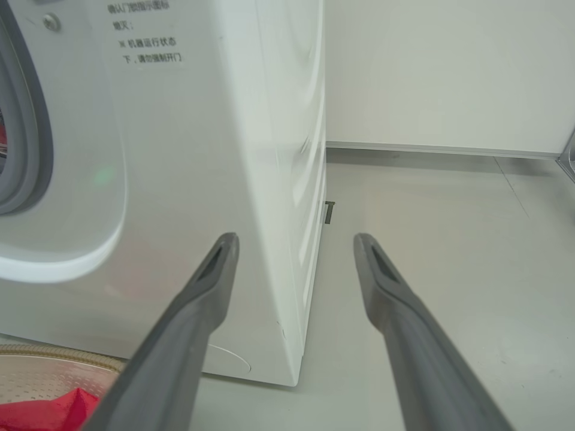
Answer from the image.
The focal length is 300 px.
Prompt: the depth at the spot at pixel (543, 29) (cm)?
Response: 51.1 centimetres

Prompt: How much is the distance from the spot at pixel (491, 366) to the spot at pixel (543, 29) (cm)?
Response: 58.8 centimetres

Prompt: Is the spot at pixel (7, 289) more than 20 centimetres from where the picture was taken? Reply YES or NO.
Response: YES

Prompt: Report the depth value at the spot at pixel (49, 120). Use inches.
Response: 7.0 inches

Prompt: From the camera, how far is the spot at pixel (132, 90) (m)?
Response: 0.136 metres

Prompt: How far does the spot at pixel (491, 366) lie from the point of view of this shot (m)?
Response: 0.404 metres

